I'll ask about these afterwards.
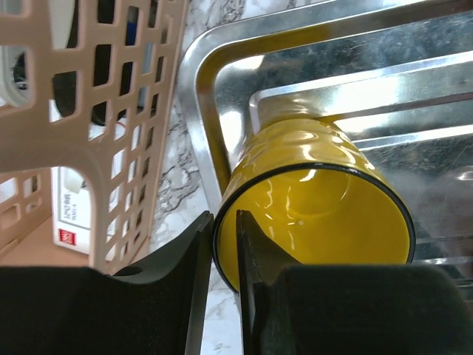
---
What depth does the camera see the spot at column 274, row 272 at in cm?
7.3
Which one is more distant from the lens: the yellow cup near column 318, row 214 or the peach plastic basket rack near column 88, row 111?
yellow cup
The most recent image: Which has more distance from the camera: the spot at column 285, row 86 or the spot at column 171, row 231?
spot at column 171, row 231
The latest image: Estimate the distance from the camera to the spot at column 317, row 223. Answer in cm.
18.4
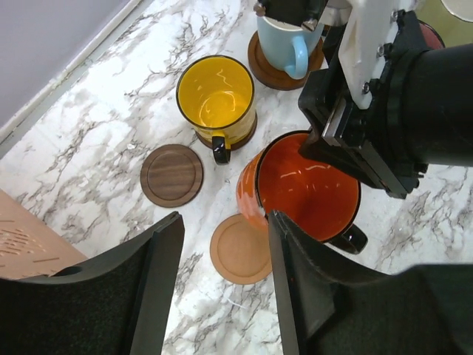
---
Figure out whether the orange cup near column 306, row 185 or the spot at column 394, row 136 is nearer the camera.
spot at column 394, row 136
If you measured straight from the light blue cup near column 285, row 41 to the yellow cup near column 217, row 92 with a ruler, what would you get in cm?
11.4
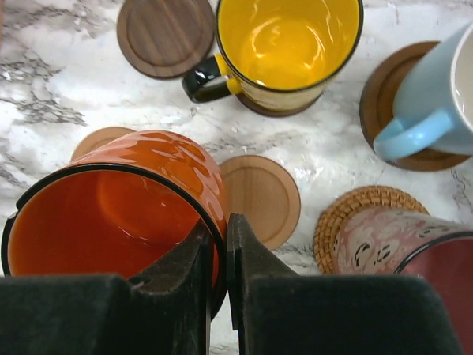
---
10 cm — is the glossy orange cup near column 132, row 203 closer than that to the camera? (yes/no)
no
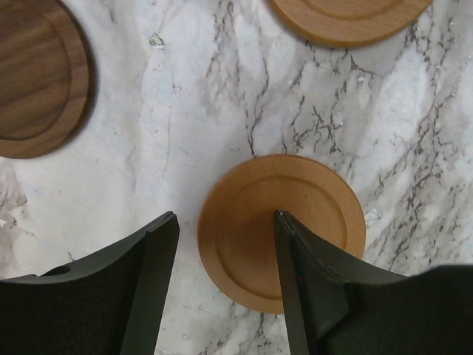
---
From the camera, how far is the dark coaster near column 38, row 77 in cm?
14.6
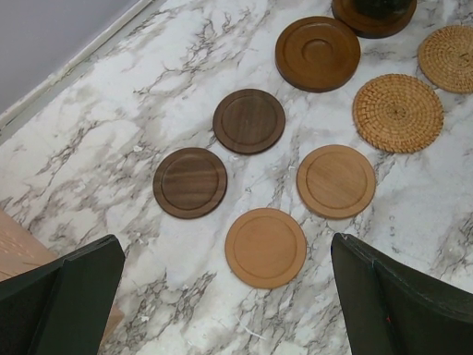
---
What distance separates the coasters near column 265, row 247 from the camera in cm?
39.9
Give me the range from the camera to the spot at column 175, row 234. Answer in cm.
42.0
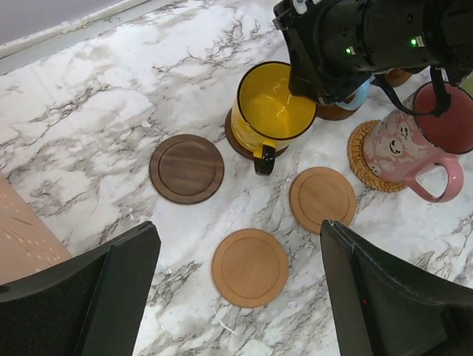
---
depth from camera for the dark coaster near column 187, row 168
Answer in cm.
42.2
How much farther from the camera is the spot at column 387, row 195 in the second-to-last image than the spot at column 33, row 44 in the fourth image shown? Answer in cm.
26.8
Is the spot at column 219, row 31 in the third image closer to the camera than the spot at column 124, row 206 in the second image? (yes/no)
yes
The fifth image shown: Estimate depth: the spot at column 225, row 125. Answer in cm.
45.5
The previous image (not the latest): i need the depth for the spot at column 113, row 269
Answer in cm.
13.9
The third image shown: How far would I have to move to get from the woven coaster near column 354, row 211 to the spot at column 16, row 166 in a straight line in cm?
32.0
